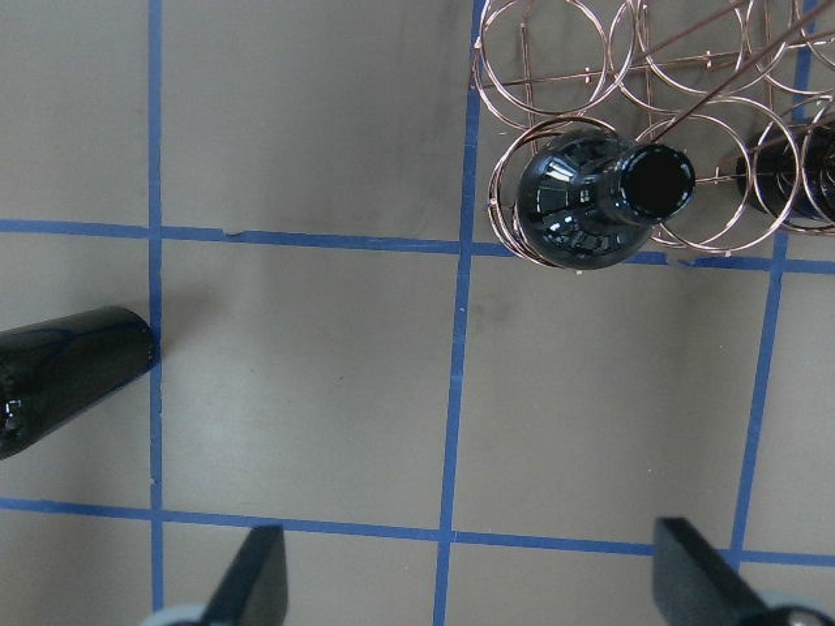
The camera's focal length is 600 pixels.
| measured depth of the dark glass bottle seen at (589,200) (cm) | 26.0 |
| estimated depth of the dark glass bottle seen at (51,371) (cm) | 35.8 |
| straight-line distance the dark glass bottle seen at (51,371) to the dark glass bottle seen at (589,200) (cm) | 32.0 |
